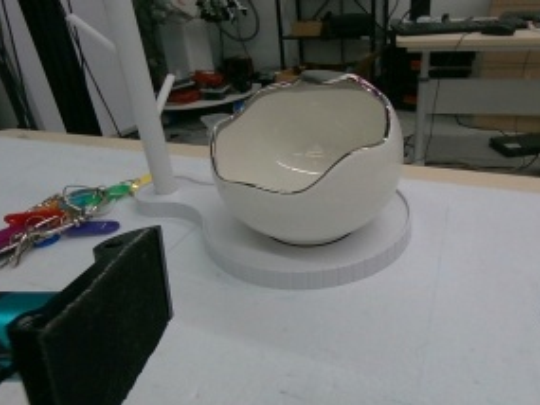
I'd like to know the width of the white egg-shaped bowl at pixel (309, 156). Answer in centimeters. 11.9 centimeters
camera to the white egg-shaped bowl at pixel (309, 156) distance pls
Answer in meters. 0.319 meters
